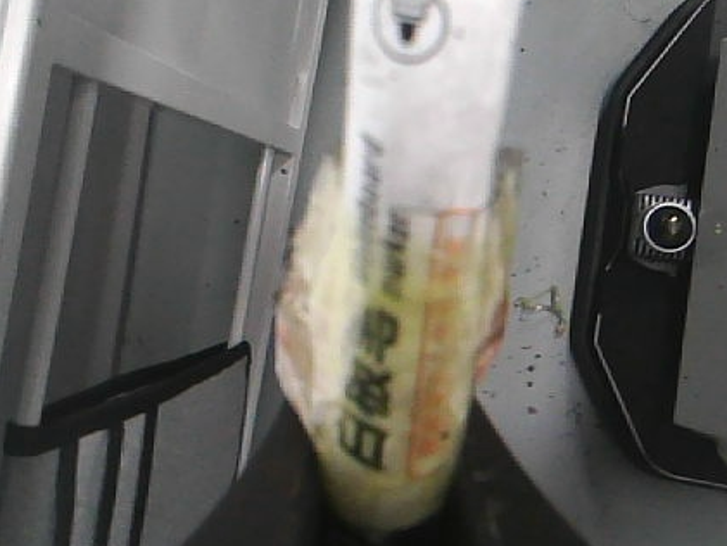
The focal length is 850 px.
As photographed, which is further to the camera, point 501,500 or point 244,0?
point 244,0

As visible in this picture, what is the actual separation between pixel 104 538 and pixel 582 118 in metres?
0.77

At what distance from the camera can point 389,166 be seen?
7.9 cm

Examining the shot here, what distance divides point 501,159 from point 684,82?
856mm

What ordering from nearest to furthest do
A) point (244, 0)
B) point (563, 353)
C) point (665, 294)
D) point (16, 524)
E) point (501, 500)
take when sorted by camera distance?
point (501, 500)
point (16, 524)
point (244, 0)
point (665, 294)
point (563, 353)

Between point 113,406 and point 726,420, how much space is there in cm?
51.8

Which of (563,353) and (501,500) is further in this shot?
(563,353)

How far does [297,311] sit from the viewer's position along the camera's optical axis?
9.8cm

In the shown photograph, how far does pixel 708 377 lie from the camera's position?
0.76 metres

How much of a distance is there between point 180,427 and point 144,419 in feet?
0.19

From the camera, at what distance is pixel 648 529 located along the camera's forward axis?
101.7cm

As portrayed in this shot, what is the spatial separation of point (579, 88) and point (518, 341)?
314 millimetres

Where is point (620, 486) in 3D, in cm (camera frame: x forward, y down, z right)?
(101.9, 25.0, 30.3)

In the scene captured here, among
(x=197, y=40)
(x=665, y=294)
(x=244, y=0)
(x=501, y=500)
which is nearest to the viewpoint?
(x=501, y=500)

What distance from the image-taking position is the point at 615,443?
3.328 feet

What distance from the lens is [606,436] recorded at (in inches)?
40.04

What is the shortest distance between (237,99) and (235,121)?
17 millimetres

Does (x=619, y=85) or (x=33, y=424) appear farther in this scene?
(x=619, y=85)

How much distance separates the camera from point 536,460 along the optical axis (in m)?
1.04

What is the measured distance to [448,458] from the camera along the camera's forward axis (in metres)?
0.09

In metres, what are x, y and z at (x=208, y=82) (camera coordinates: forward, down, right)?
(0.472, -0.107, -0.087)

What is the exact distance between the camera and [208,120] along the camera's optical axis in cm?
46.3

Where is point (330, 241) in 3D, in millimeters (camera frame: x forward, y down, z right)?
(89, -3, -3)
